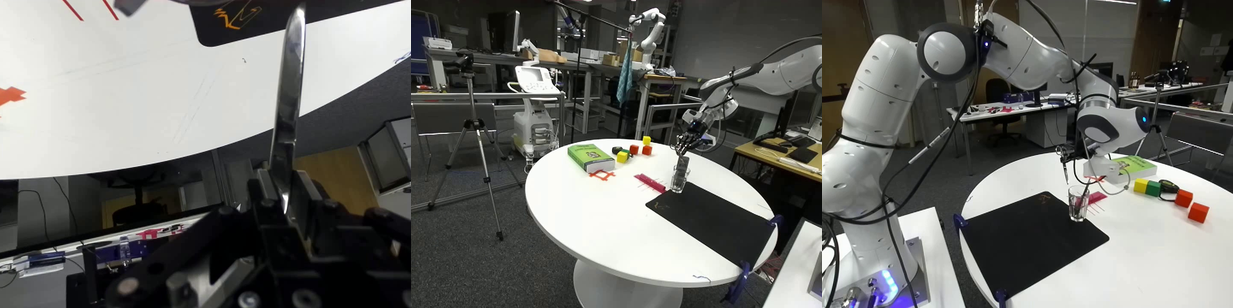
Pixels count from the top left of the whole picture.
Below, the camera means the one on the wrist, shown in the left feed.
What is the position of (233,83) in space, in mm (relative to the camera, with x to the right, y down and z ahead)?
(46, -112, 466)

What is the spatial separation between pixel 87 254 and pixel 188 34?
2153 mm

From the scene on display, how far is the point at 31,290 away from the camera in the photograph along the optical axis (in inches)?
151.03

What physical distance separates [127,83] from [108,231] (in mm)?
1863

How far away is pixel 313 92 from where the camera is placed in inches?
21.29

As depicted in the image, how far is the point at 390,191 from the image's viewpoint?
10.584ft

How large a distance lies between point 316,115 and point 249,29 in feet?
7.857

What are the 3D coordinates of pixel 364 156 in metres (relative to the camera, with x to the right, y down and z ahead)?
(2.065, 0.041, 3.671)

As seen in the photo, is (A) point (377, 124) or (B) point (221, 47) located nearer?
(B) point (221, 47)

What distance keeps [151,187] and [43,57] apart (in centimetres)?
325.8

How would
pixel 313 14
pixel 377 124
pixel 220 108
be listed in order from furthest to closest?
pixel 377 124 > pixel 220 108 > pixel 313 14

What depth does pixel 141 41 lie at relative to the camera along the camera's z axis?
1.138ft

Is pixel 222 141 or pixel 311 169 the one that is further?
pixel 311 169

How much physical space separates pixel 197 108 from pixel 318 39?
22.6cm

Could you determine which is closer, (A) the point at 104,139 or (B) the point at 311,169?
(A) the point at 104,139

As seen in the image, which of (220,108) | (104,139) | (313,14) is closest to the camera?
(313,14)

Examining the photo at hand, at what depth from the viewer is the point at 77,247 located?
2.136 m

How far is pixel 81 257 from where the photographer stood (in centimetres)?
224.6

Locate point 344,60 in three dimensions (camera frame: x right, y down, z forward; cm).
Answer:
(22.4, -15.1, 45.8)

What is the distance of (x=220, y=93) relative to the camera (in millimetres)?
489

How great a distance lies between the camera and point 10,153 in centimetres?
56.3

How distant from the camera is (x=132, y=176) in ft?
10.073

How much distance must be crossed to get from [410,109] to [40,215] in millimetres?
3496
